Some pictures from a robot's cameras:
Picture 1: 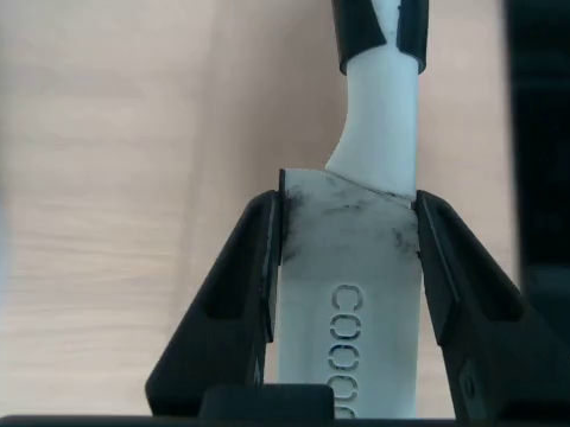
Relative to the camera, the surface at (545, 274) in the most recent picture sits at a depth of 232 mm.
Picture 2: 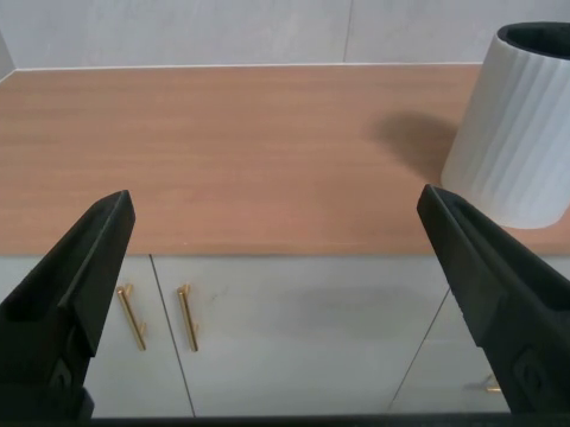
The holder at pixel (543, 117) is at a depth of 412 mm.
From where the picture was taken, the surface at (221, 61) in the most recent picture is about 899 mm away.
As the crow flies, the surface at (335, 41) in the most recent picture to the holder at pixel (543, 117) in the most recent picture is 582 mm.
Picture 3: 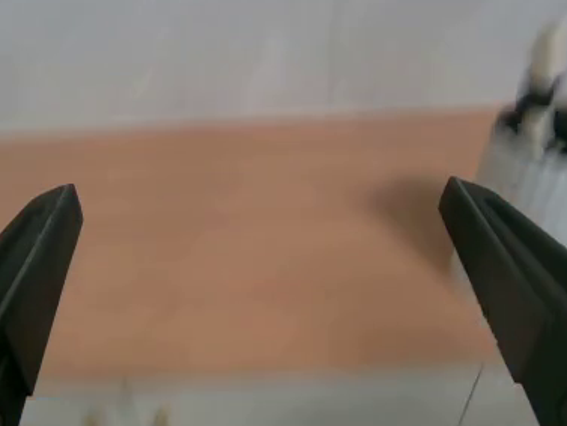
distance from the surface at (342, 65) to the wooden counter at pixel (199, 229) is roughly 479 mm
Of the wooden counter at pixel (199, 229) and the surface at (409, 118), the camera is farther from the surface at (409, 118).
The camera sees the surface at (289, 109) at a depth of 998 mm.
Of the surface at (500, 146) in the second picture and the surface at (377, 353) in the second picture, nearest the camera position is the surface at (500, 146) in the second picture.
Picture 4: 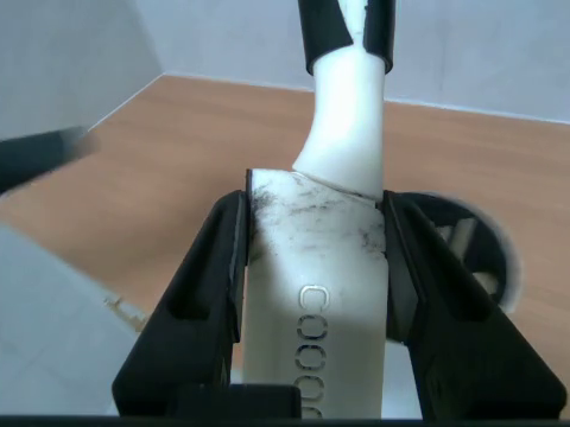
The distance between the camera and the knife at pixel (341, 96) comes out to 138 mm.
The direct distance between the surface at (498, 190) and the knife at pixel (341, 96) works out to 562 mm.
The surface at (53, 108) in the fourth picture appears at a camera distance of 889 mm.
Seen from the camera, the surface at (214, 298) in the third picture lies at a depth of 551 mm.
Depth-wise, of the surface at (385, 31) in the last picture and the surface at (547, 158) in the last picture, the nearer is the surface at (385, 31) in the last picture.
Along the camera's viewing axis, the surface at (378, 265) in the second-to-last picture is 614 mm out.
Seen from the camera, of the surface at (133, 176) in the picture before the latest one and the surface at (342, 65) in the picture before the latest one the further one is the surface at (342, 65) in the picture before the latest one.
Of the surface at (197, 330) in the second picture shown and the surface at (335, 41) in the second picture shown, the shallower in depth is the surface at (197, 330) in the second picture shown.
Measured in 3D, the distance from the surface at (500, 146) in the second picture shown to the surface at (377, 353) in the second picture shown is 395 mm.
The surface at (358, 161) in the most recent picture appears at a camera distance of 135 mm.
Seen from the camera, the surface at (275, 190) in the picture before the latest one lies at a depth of 740 mm.
